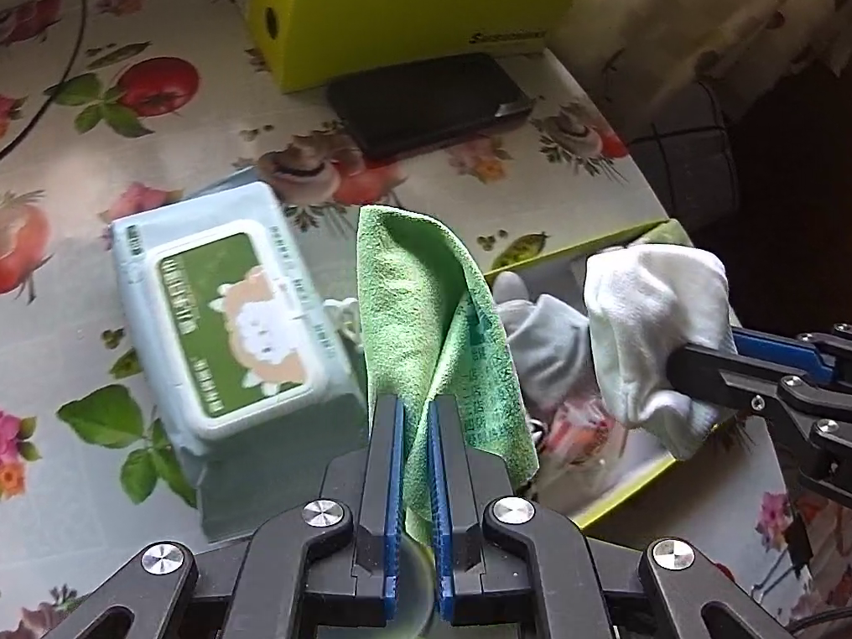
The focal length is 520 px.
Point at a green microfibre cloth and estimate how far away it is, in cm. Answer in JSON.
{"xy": [433, 335], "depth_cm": 13.5}
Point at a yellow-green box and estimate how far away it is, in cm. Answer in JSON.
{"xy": [312, 36], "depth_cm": 32.8}
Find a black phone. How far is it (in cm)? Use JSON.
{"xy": [396, 111], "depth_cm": 37.5}
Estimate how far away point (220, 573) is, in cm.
6.9
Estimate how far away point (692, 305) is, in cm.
16.1
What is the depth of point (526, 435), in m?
0.13
